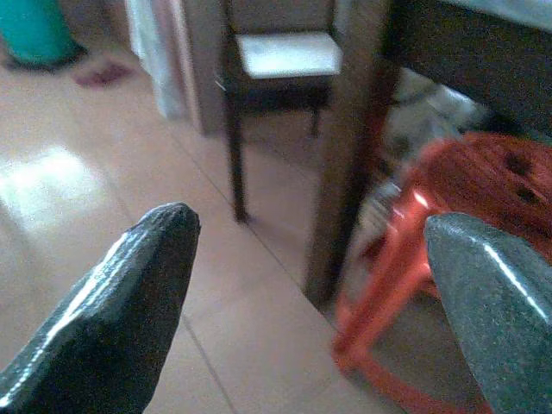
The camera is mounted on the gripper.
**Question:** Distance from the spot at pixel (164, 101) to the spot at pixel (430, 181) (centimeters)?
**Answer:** 112.5

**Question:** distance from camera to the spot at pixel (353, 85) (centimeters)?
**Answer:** 45.4

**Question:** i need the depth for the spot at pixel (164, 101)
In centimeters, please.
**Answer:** 134.5

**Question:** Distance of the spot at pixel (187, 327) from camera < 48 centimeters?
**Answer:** no

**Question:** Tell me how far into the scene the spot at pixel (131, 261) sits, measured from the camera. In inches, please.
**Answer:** 2.7

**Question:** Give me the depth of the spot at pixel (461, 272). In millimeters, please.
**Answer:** 83

